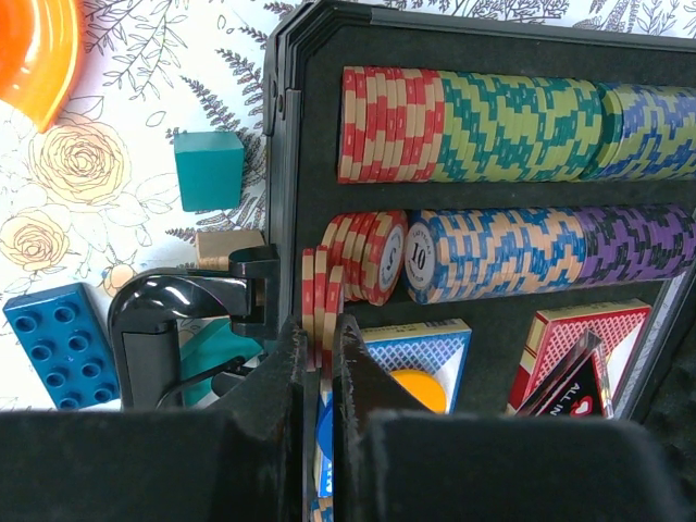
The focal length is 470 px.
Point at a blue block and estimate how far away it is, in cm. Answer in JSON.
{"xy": [208, 151], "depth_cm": 17.0}
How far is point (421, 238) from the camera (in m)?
0.185
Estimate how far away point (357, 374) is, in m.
0.093
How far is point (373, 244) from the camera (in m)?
0.175
